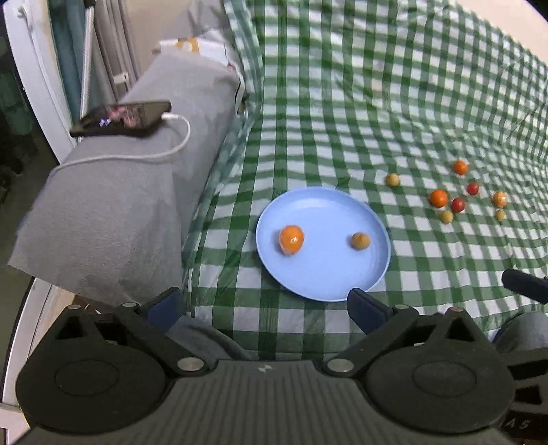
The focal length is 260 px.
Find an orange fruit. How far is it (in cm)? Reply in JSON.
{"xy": [291, 237], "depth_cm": 34.2}
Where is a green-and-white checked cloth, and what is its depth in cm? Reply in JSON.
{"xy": [360, 91], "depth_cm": 57.7}
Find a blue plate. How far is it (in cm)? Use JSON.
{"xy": [326, 268], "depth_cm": 34.3}
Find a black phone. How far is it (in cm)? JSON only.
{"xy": [136, 118], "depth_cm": 28.1}
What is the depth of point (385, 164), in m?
0.489
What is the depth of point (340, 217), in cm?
39.3
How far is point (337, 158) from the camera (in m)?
0.495
